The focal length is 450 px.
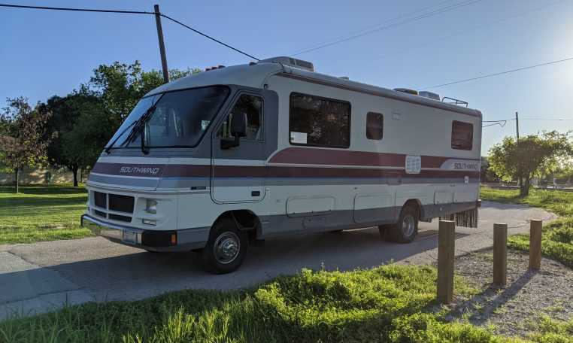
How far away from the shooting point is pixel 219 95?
21.1ft

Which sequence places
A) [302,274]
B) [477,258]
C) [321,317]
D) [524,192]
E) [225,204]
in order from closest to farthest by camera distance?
[321,317], [302,274], [225,204], [477,258], [524,192]

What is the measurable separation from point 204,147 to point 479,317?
3884 millimetres

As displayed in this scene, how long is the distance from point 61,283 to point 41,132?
32219 millimetres

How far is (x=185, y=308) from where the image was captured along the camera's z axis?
4.38 m

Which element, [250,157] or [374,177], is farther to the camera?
[374,177]

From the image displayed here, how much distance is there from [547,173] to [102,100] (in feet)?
91.2

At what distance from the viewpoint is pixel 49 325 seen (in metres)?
3.60

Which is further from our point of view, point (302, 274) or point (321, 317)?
point (302, 274)

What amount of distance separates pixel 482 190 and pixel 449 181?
25300 mm

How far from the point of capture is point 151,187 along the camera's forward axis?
5.82m

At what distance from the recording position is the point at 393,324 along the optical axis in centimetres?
372

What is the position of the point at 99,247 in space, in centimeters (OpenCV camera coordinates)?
(-341, 138, 826)

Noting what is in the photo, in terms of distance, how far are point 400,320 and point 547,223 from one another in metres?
10.3

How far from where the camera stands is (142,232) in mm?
5801

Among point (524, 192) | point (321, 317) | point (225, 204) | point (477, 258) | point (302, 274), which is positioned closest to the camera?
point (321, 317)

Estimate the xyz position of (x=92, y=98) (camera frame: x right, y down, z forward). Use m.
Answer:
(-13.43, -5.09, 31.44)

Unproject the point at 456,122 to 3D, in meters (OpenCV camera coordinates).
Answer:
(4.05, -1.16, 10.83)

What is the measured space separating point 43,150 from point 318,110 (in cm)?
2697

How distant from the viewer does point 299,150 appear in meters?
7.32

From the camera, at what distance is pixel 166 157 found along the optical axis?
19.7 ft

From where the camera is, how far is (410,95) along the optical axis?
961 cm

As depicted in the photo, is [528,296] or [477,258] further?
[477,258]
